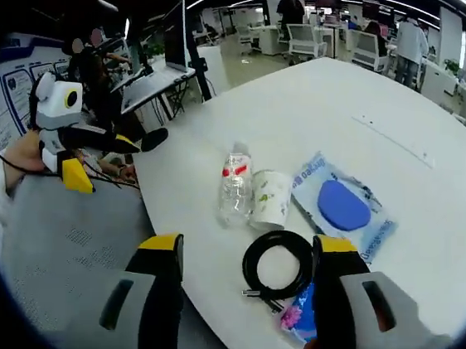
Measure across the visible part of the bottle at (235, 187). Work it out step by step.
Real size ≈ 13.1 cm
Edges: (235, 152), (235, 225)
Apparent size = 225 − 152 = 73 px
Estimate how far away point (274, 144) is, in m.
0.404
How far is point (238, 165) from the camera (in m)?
0.303
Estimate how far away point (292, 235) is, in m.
0.248
